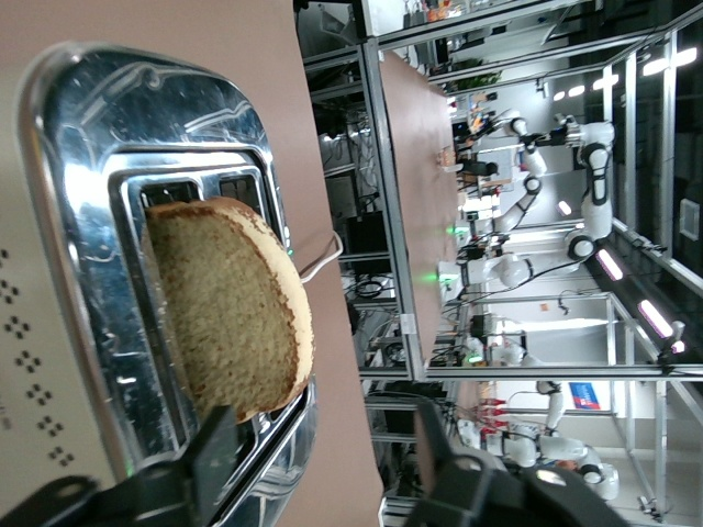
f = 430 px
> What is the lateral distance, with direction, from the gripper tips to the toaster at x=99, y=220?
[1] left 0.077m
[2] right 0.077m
1
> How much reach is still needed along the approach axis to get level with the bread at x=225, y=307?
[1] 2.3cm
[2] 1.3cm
1
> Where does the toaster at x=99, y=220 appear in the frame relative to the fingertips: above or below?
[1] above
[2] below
1
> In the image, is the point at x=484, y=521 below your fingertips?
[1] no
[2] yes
2
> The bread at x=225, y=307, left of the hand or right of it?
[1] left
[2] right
1
